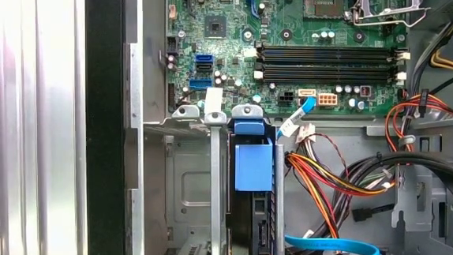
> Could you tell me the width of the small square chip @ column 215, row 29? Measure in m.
0.021 metres
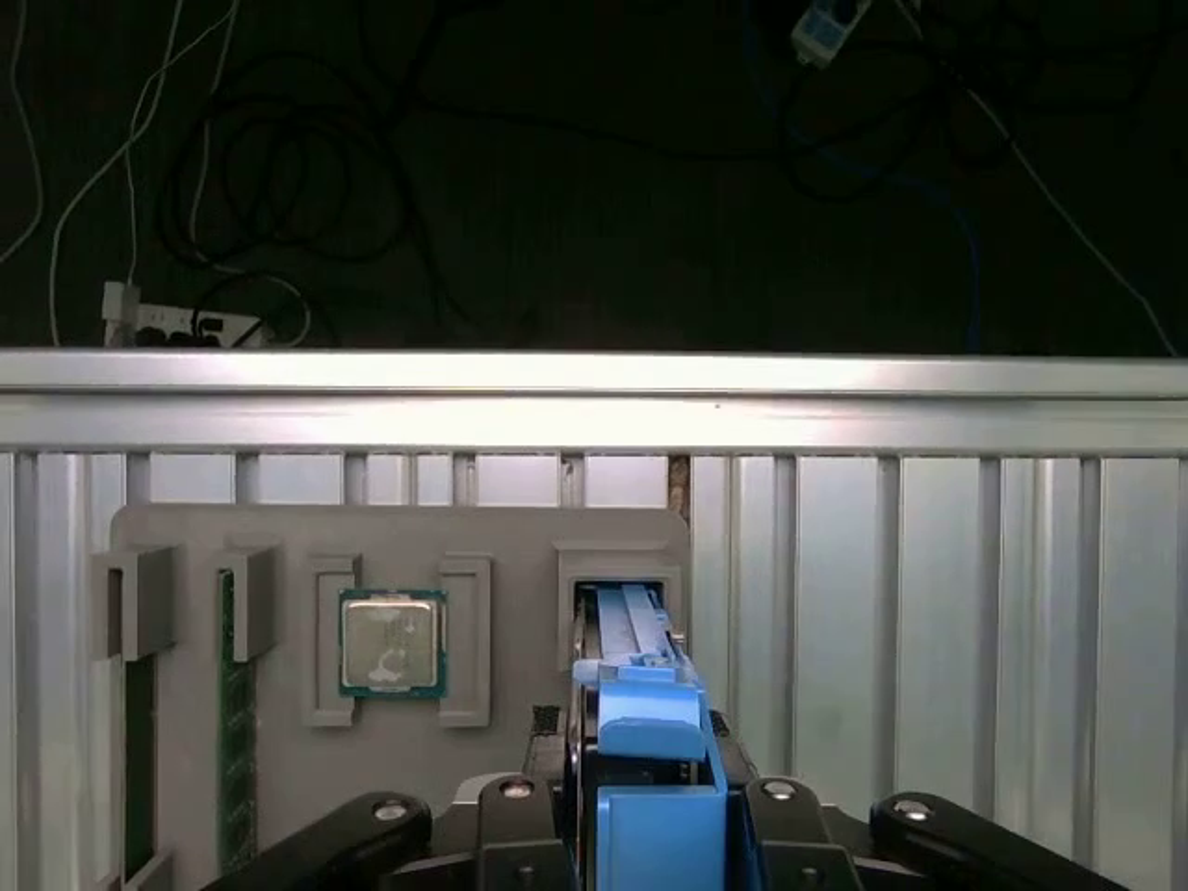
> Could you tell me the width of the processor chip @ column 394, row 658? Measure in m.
0.034 metres
